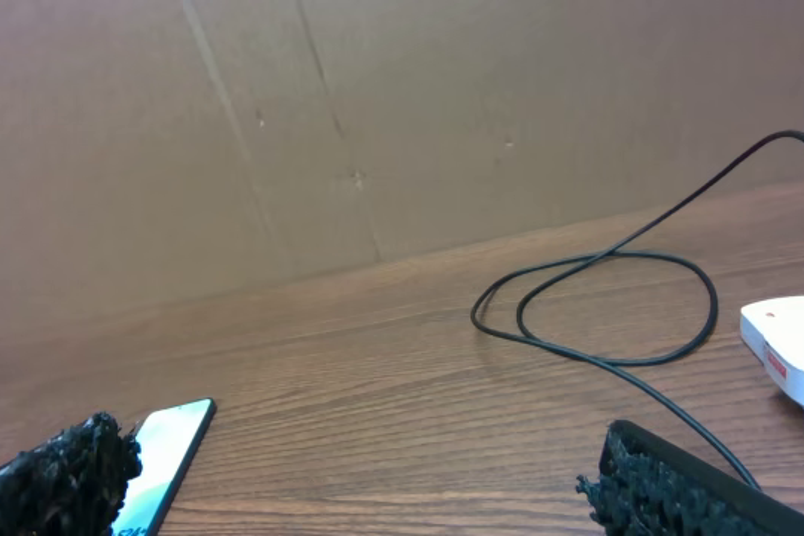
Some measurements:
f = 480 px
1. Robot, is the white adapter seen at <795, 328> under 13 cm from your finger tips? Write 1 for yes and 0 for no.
0
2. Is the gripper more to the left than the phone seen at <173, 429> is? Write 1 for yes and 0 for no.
0
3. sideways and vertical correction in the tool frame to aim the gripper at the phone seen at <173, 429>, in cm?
To center the phone seen at <173, 429> on the tool axis, the gripper moves 18.4 cm left and 25.1 cm down.
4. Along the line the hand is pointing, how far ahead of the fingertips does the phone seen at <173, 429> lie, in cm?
Looks like 26.9 cm.
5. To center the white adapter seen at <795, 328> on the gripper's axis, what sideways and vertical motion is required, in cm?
The gripper should go 25.1 cm right and 8.0 cm down.
